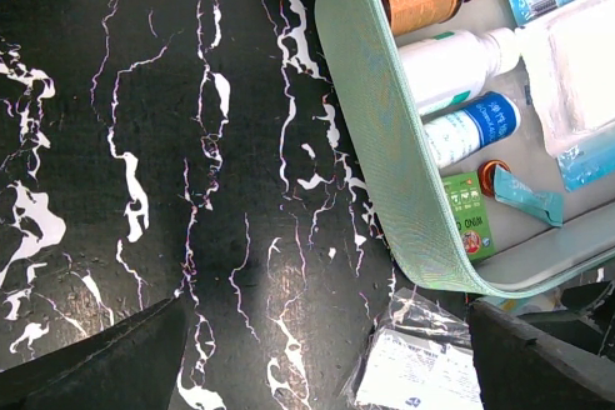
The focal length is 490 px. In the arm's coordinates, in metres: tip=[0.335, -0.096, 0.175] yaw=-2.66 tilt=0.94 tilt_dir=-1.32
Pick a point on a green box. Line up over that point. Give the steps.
Green box: at (463, 191)
Where the gripper would land: (249, 286)
Gap right in the picture ≈ 0.136 m
Gap up in the picture ≈ 0.063 m
Picture right, in the arm's axes = (cos(yaw), sin(yaw)) = (cos(-2.66), sin(-2.66)) = (-0.886, -0.463)
Picture up, in the arm's axes = (-sin(yaw), cos(yaw)) = (0.463, -0.886)
Move = gap right × picture right + gap up × picture up = 0.136 × (-0.886, -0.463) + 0.063 × (0.463, -0.886) = (-0.091, -0.119) m
New position = tip + move = (0.335, -0.096) + (-0.091, -0.119) = (0.244, -0.215) m
Length of the move = √((-0.091)² + (-0.119)²) = 0.150 m
Lined up before the move (within 0.02 m)? 0.150 ≥ 0.02, so no
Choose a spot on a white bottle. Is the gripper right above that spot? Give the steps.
White bottle: at (449, 66)
Where the gripper would land: (249, 286)
Gap right in the picture ≈ 0.110 m
Gap up in the picture ≈ 0.133 m
Picture right, in the arm's axes = (cos(yaw), sin(yaw)) = (cos(-2.66), sin(-2.66)) = (-0.886, -0.463)
Picture up, in the arm's axes = (-sin(yaw), cos(yaw)) = (0.463, -0.886)
Move = gap right × picture right + gap up × picture up = 0.110 × (-0.886, -0.463) + 0.133 × (0.463, -0.886) = (-0.036, -0.169) m
New position = tip + move = (0.335, -0.096) + (-0.036, -0.169) = (0.299, -0.265) m
Length of the move = √((-0.036)² + (-0.169)²) = 0.173 m
Lined up (within 0.02 m)? 0.173 ≥ 0.02, so no
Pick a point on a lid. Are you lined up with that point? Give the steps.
Lid: at (501, 36)
Where the gripper would land: (249, 286)
Gap right in the picture ≈ 0.151 m
Gap up in the picture ≈ 0.160 m
Picture right, in the arm's axes = (cos(yaw), sin(yaw)) = (cos(-2.66), sin(-2.66)) = (-0.886, -0.463)
Picture up, in the arm's axes = (-sin(yaw), cos(yaw)) = (0.463, -0.886)
Move = gap right × picture right + gap up × picture up = 0.151 × (-0.886, -0.463) + 0.160 × (0.463, -0.886) = (-0.060, -0.212) m
New position = tip + move = (0.335, -0.096) + (-0.060, -0.212) = (0.275, -0.308) m
Length of the move = √((-0.060)² + (-0.212)²) = 0.220 m
Lined up (within 0.02 m)? 0.220 ≥ 0.02, so no
